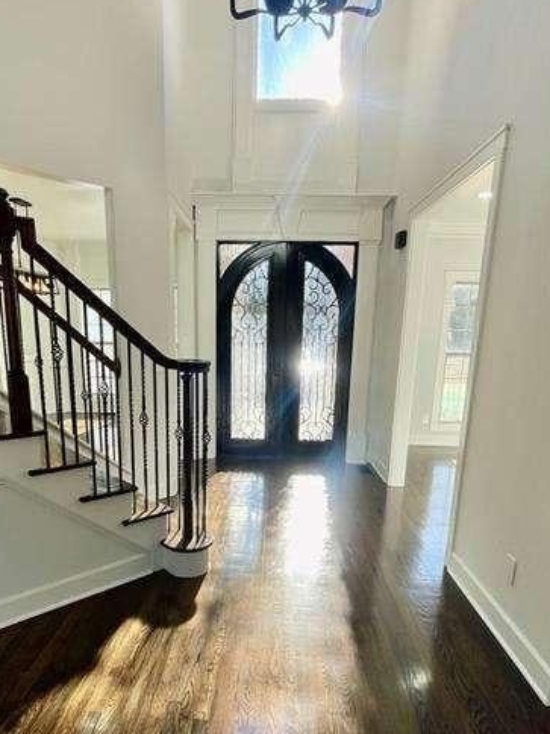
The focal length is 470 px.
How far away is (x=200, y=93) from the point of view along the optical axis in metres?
5.09

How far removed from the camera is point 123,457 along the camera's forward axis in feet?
12.0

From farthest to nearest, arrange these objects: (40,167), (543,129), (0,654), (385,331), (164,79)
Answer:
(385,331) → (164,79) → (40,167) → (543,129) → (0,654)

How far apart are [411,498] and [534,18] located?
3.22 metres

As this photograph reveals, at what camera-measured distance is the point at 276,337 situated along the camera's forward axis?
5240 mm

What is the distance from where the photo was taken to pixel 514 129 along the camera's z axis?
102 inches

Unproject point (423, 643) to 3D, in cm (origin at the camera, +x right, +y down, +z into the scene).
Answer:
(71, 134, 212)

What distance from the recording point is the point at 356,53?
517 cm

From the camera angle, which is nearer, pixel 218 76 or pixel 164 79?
pixel 164 79

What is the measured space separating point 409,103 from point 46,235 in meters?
4.96

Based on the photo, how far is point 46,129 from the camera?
332cm

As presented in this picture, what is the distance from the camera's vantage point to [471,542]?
261 centimetres

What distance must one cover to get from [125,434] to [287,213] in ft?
9.07

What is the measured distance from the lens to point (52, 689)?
1677 millimetres

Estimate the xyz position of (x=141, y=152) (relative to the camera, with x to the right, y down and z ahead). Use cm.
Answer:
(-102, -156, 381)

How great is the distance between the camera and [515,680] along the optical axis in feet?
6.20

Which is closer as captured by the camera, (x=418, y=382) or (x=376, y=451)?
(x=376, y=451)

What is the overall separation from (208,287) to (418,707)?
421 centimetres

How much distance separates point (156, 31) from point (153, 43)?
0.09 metres

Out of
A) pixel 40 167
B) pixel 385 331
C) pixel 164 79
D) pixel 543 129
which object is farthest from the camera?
pixel 385 331

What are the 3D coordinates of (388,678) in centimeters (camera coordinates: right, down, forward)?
(49, 134, 186)

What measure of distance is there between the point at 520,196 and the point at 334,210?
9.08 ft

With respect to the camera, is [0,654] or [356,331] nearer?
[0,654]
